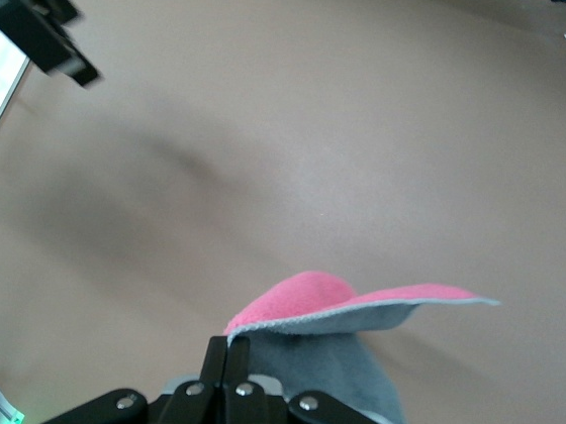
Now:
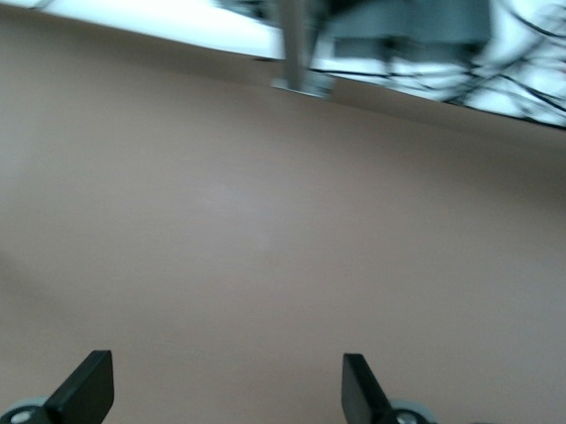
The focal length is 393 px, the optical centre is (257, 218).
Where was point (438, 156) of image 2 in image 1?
out of view
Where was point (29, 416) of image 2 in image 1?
on the gripper
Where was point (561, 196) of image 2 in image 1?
out of view
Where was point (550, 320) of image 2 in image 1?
out of view
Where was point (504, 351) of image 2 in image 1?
out of view
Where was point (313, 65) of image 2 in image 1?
out of view
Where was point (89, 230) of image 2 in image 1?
[297, 154]
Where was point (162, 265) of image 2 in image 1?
[376, 210]
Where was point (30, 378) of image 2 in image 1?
[202, 294]
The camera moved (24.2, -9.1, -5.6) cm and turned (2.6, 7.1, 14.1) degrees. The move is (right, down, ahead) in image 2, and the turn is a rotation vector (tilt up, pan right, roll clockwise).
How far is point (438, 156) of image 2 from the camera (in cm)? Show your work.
Match in image 1: out of view, so can't triangulate
Estimated depth ≈ 58.0 cm
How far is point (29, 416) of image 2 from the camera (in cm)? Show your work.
Match in image 1: it moves with the camera, so can't triangulate
Estimated depth ≈ 10.4 cm
